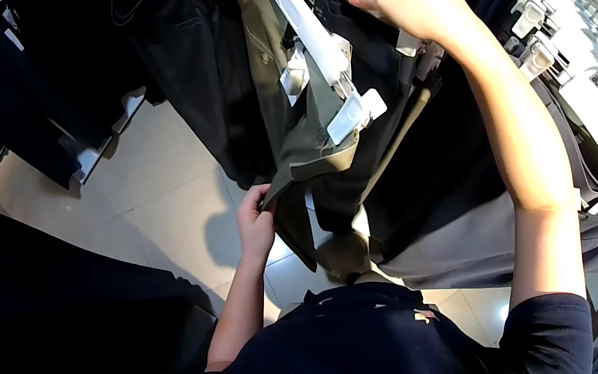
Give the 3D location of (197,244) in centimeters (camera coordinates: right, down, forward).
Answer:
(-53.0, 31.3, 146.8)

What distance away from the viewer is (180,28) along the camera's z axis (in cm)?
49.0

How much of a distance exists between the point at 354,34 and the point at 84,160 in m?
1.982

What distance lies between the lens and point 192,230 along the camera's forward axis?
4.862ft

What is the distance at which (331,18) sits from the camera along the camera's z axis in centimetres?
28.6

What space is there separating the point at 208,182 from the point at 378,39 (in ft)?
4.600

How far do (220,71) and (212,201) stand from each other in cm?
100.6

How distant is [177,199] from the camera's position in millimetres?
1534

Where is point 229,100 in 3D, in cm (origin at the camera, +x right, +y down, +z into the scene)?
(-18.4, -22.1, 72.7)

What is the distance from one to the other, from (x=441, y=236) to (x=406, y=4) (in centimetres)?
53.5

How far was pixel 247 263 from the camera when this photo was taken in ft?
1.401

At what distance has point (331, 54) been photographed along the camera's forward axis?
0.803 ft

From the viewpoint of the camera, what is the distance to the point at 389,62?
0.258 m

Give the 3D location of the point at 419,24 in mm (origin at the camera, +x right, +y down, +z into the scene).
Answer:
(93, -121, 185)

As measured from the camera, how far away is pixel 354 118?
0.242m

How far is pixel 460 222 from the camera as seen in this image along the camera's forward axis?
1.664 feet
